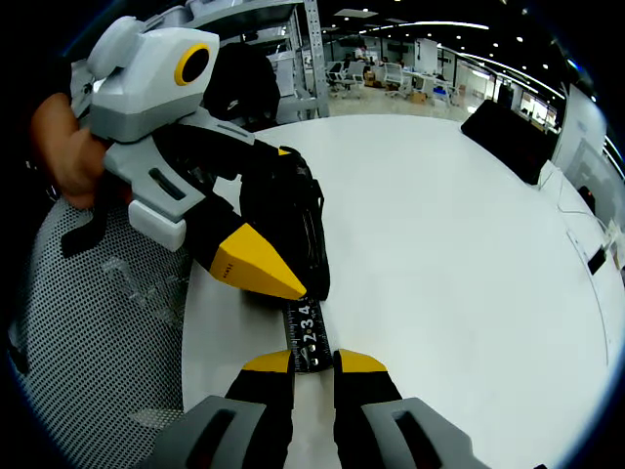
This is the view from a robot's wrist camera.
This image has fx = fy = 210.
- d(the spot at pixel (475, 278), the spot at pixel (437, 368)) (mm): 89
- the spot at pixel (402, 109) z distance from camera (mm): 2276
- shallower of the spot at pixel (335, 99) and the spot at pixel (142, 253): spot at pixel (142, 253)
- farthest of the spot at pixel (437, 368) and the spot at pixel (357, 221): spot at pixel (357, 221)
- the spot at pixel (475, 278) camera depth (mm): 143
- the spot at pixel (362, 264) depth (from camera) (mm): 165
